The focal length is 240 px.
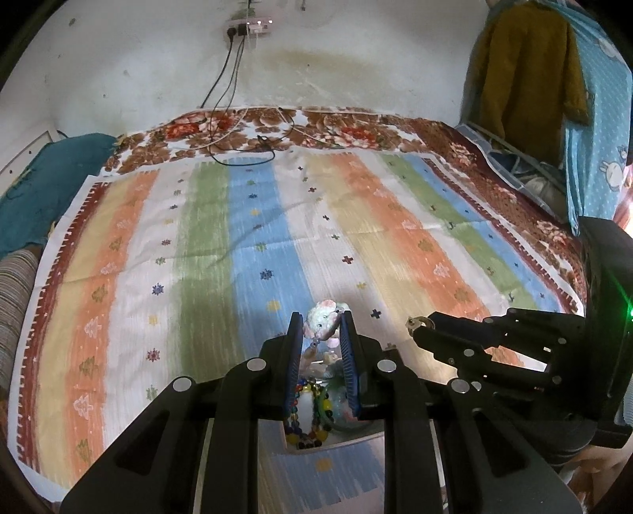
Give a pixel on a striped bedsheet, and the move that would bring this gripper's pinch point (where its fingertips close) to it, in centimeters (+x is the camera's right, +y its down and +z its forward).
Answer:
(277, 237), offset (-8.0, -7.9, 31.3)

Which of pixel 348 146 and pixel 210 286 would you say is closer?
pixel 210 286

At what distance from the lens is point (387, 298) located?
0.38 m

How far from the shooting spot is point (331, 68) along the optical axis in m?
0.77

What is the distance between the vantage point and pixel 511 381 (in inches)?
3.33

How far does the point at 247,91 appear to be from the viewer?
76.2 centimetres

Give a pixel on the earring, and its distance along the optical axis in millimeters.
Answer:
(415,324), 168 millimeters

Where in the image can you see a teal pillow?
(44, 185)

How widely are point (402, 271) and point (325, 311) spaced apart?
1.106 ft

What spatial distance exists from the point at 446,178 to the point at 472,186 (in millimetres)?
128

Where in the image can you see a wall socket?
(249, 26)

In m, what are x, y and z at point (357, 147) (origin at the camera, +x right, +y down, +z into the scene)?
(0.132, -0.413, 0.810)

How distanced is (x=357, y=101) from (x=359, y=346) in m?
1.12

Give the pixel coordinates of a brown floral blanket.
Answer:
(355, 130)

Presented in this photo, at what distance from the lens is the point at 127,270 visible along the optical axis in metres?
0.34

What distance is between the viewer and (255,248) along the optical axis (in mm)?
418

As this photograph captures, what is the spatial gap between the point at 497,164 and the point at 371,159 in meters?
0.76

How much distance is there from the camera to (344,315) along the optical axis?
0.12m

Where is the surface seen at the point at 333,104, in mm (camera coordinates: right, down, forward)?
(55, -681, 902)

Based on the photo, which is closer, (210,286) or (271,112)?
(210,286)

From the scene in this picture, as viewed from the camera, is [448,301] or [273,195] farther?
[273,195]

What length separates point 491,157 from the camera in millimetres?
938
